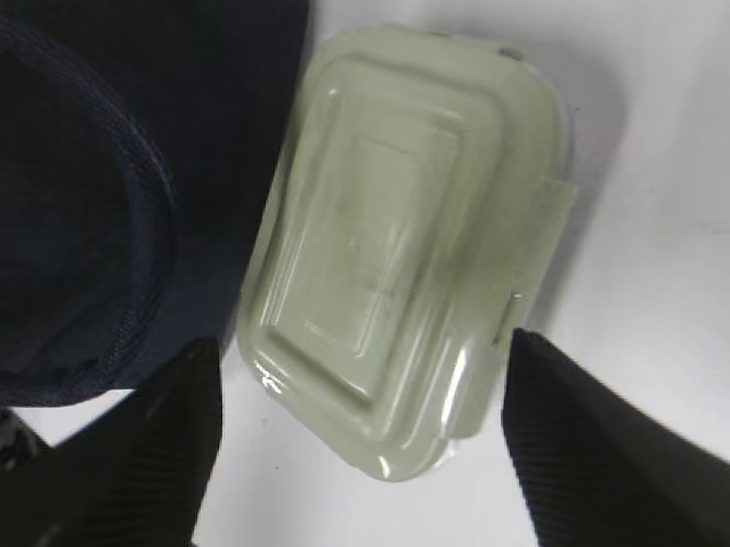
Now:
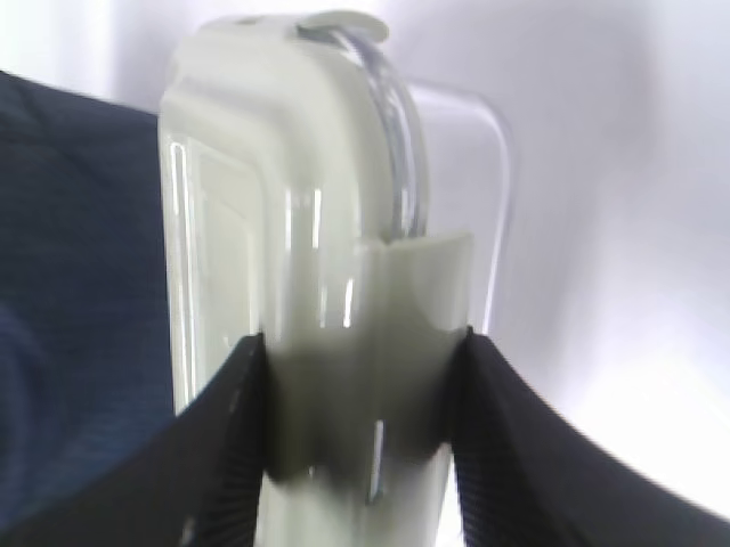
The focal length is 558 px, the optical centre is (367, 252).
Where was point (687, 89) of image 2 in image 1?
out of view
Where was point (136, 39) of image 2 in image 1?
out of view
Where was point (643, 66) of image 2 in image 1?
out of view
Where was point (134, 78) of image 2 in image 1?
out of view
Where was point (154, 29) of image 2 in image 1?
out of view
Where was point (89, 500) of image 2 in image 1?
on the gripper
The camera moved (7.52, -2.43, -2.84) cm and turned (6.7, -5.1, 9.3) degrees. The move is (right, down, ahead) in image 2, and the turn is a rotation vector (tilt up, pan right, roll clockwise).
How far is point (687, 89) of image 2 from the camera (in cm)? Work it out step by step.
Match in image 1: out of view, so can't triangulate
Depth ≈ 16.1 cm
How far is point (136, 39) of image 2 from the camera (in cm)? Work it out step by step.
Match in image 1: out of view, so can't triangulate
Depth ≈ 40.9 cm
